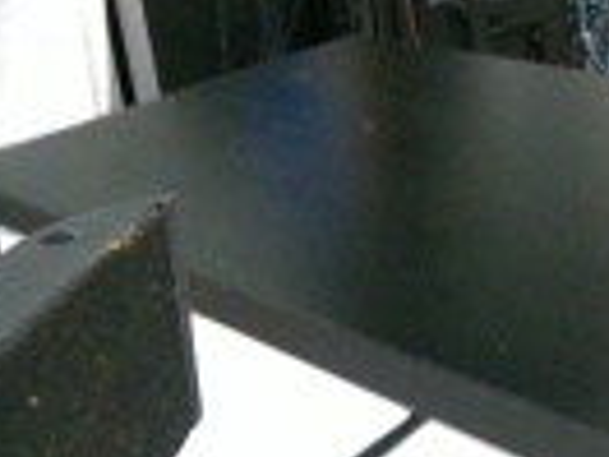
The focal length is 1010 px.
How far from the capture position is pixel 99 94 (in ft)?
6.44

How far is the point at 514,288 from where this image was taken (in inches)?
9.77

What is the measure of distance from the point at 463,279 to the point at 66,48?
1735 mm

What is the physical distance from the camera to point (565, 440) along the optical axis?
0.654 ft

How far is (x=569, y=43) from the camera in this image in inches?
86.62

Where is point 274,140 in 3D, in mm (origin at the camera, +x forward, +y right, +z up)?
(375, -9, 32)

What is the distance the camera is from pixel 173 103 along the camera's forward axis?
43.1 cm

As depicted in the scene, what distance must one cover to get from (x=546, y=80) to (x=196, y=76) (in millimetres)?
1778

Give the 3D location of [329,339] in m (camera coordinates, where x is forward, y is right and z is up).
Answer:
(0.250, 0.007, -0.027)

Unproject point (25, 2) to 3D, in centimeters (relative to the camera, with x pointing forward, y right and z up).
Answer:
(184.8, -45.2, 38.5)

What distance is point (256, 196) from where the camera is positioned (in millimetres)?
329

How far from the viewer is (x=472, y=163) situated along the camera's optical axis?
326 millimetres

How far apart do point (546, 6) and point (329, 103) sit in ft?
6.02

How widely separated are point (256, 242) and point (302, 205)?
0.02m

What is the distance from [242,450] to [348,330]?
349mm

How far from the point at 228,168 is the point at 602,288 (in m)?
0.15

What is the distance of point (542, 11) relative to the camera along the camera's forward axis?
2.11 m

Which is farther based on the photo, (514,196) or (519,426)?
(514,196)

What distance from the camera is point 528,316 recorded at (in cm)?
23.5
